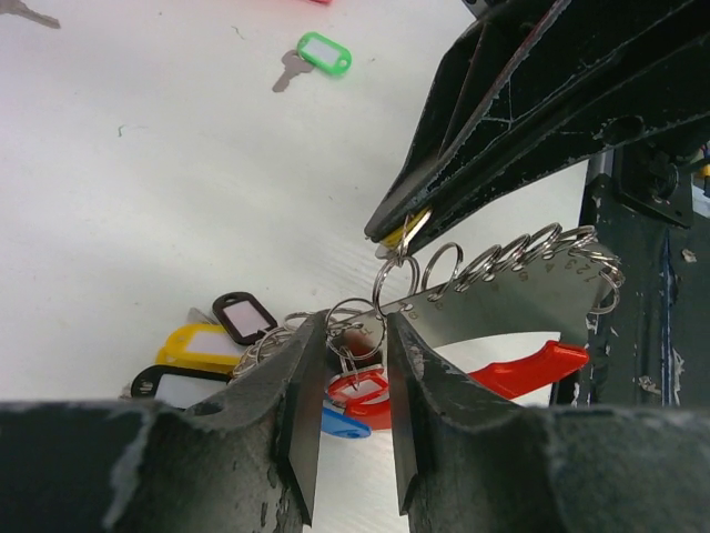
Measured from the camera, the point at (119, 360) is 20 centimeters away.
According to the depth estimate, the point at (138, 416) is 3 centimeters from the camera.
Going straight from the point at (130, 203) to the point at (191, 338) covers 9 centimeters.
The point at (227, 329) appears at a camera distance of 21 centimeters.
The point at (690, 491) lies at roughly 3 centimeters from the camera.
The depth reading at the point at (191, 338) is 21 centimeters.
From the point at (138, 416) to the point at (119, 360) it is 20 centimeters.
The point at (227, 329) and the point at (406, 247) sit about 11 centimeters from each other.
